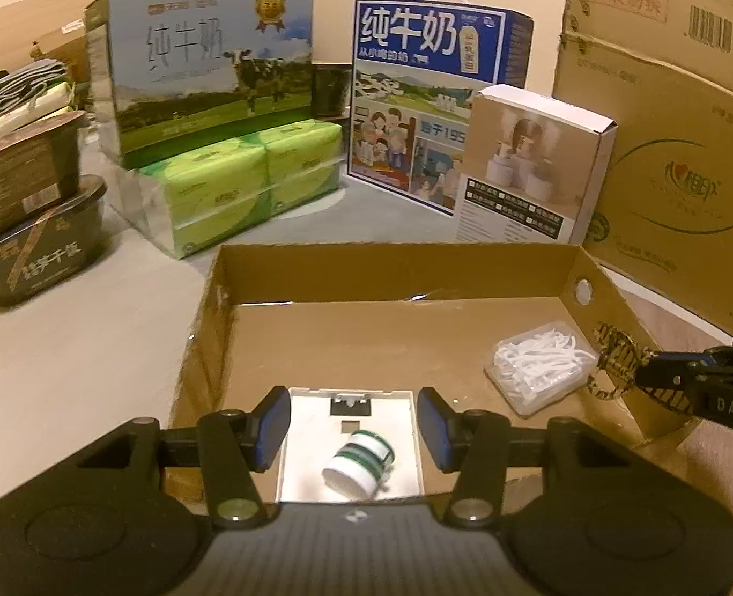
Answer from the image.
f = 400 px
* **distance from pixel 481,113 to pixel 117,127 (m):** 0.363
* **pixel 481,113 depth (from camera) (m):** 0.343
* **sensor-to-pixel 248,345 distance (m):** 0.303
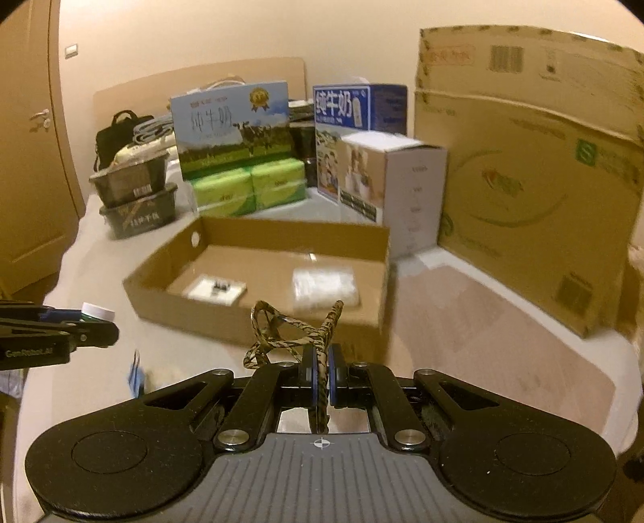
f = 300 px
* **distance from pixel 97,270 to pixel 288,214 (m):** 0.430
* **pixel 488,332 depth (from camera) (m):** 0.334
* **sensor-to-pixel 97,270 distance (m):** 0.486
